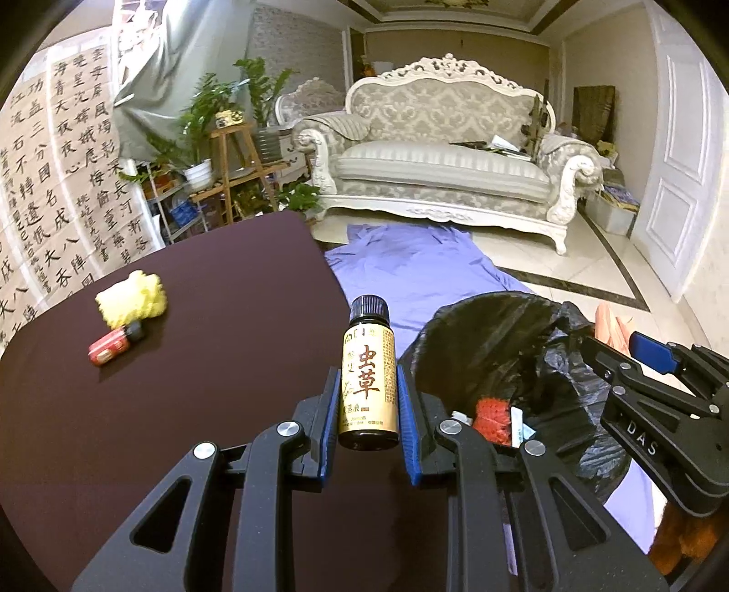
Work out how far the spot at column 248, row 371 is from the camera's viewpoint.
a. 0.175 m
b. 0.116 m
a.
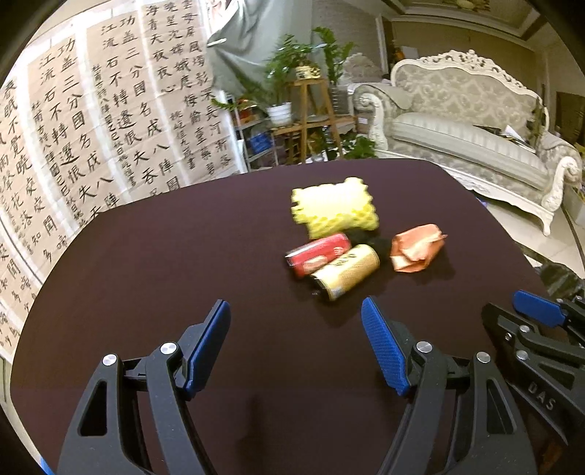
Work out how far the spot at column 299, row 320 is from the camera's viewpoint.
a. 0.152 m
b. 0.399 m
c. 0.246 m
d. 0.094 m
a.
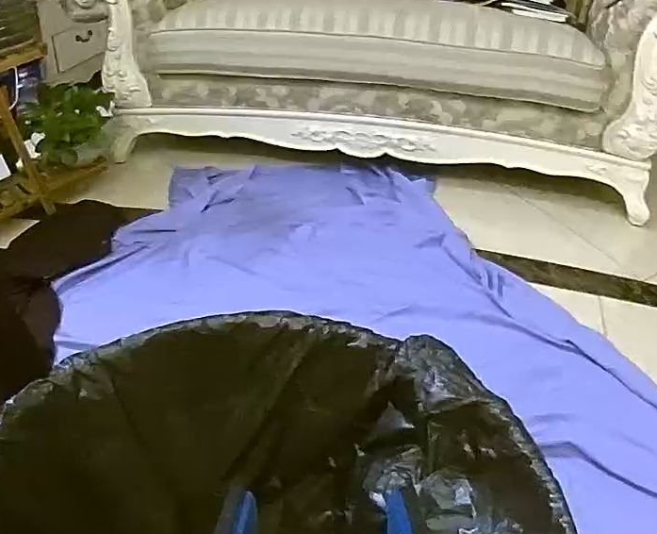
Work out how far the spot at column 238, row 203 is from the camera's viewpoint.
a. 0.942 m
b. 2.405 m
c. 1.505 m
c.
